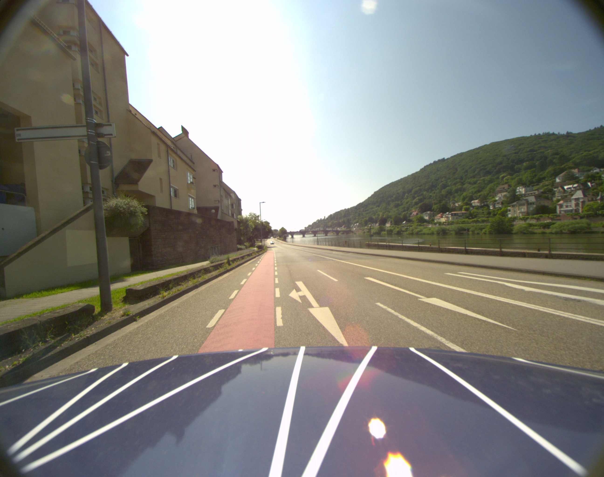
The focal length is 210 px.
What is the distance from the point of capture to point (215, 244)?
69.6ft

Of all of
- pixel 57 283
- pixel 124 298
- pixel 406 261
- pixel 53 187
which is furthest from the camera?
pixel 406 261

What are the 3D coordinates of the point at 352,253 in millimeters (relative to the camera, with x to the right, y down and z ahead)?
(5590, 1366, 23971)

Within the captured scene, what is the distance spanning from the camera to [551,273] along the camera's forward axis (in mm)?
8360

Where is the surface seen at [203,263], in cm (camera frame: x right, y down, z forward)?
(-732, 167, 1553)

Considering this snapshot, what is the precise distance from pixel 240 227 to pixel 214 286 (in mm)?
37321

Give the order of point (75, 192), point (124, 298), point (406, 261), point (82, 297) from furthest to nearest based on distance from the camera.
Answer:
point (406, 261)
point (75, 192)
point (82, 297)
point (124, 298)

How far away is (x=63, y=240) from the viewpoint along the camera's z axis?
7292 mm

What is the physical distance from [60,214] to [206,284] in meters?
6.29

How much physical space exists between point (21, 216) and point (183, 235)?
8212 millimetres

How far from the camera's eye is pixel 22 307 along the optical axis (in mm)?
5366

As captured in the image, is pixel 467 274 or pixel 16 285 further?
pixel 467 274

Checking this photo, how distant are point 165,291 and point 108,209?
549 centimetres

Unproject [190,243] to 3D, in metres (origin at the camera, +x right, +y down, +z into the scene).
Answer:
(-8.40, 0.17, 15.78)

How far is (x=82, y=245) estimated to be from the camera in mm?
8085

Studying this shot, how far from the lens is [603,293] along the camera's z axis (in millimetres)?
6070

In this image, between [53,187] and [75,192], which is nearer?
[53,187]

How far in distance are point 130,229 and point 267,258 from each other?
11.6 meters

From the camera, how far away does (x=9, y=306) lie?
539 centimetres

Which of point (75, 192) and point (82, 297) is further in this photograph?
point (75, 192)

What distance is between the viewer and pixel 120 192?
13.2 metres

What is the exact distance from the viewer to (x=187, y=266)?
44.5 ft

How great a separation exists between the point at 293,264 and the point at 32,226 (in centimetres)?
1180
